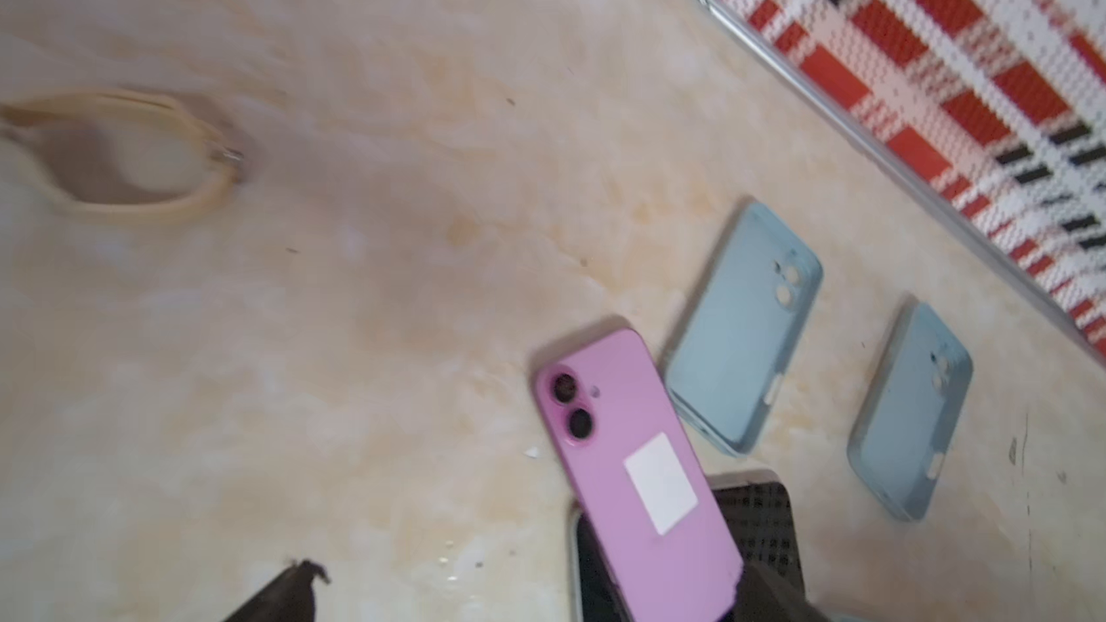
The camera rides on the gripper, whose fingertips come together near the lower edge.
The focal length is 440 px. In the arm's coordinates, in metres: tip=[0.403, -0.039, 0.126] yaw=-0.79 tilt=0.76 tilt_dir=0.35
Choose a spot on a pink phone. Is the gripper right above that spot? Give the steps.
Pink phone: pixel (636, 497)
Spot straight below the gripper: (426, 515)
Gap right in the image: about 0.103 m
Gap up in the image: about 0.005 m
Image right, in the arm's axes = (cos(yaw), sin(yaw)) = (cos(-0.79), sin(-0.79)) = (0.704, -0.710)
Image up, in the arm's axes = (-sin(yaw), cos(yaw)) = (0.710, 0.704)
Move = gap right * image right + gap up * image up = 0.103 * (0.704, -0.710) + 0.005 * (0.710, 0.704) = (0.076, -0.070) m
Goal = tip + move = (0.403, -0.039) + (0.076, -0.070) = (0.479, -0.109) m
Distance to move = sqrt(0.076^2 + (-0.070)^2) = 0.103 m
Lined up (within 0.02 m)? 0.103 >= 0.02, so no
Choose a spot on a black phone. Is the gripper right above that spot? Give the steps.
Black phone: pixel (766, 518)
Spot straight below the gripper: (426, 515)
Gap right in the image: about 0.196 m
Gap up in the image: about -0.011 m
Image right, in the arm's axes = (cos(yaw), sin(yaw)) = (cos(-0.79), sin(-0.79)) = (0.704, -0.710)
Image up, in the arm's axes = (-sin(yaw), cos(yaw)) = (0.710, 0.704)
Move = gap right * image right + gap up * image up = 0.196 * (0.704, -0.710) + (-0.011) * (0.710, 0.704) = (0.130, -0.147) m
Goal = tip + move = (0.403, -0.039) + (0.130, -0.147) = (0.533, -0.186) m
Distance to move = sqrt(0.130^2 + (-0.147)^2) = 0.196 m
Lined up (within 0.02 m)? 0.196 >= 0.02, so no
